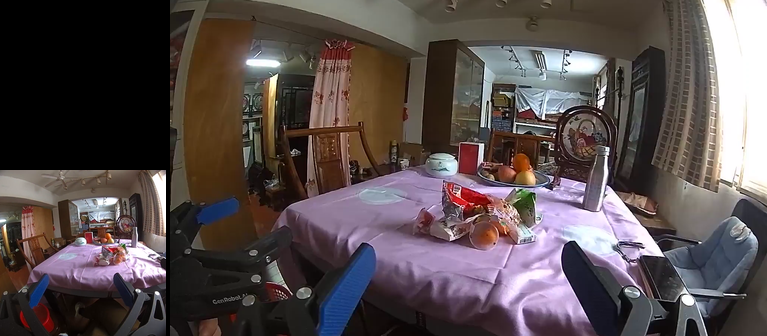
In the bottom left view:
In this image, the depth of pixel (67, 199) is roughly 2401 millimeters.
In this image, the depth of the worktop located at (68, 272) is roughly 378 millimeters.
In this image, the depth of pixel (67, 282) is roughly 346 millimeters.
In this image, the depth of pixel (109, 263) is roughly 444 millimeters.
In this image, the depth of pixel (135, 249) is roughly 640 millimeters.
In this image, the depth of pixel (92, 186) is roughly 1913 millimeters.
